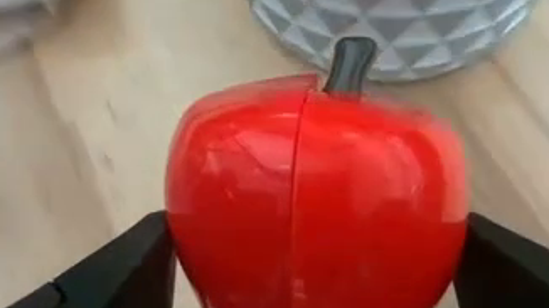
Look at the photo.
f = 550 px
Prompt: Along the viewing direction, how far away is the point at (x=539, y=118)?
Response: 8.0 inches from the camera.

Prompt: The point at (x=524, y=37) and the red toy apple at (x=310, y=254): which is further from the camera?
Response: The point at (x=524, y=37).

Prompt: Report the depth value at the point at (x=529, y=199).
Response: 7.6 inches.

